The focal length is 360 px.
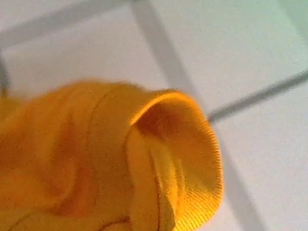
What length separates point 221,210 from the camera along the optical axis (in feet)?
0.660

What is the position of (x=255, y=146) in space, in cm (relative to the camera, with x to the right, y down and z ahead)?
(6.1, 1.9, 21.3)

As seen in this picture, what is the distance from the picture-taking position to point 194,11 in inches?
9.38

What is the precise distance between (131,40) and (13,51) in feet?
0.247

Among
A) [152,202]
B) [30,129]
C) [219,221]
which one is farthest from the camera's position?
[219,221]

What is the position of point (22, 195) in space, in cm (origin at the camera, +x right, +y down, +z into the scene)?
(-6.3, 3.8, 16.8)

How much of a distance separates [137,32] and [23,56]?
73 mm

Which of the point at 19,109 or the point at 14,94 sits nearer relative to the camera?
the point at 19,109

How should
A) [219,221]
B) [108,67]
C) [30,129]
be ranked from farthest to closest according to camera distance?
[108,67], [219,221], [30,129]

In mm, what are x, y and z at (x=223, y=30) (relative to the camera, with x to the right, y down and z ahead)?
(46, -55, 235)

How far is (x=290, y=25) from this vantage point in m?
0.239

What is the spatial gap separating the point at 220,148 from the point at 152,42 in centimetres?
8.0

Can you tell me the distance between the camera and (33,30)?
0.228 meters

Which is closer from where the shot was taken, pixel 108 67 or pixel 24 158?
pixel 24 158

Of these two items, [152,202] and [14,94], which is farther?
[14,94]

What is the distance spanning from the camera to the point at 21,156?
175mm

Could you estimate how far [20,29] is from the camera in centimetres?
22.8

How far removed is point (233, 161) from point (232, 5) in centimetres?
10.6

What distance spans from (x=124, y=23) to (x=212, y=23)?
58 mm

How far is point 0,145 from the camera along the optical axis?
6.97 inches

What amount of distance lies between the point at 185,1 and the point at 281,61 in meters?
0.075

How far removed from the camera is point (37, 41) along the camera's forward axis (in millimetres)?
226

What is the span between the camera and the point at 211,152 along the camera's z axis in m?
0.118
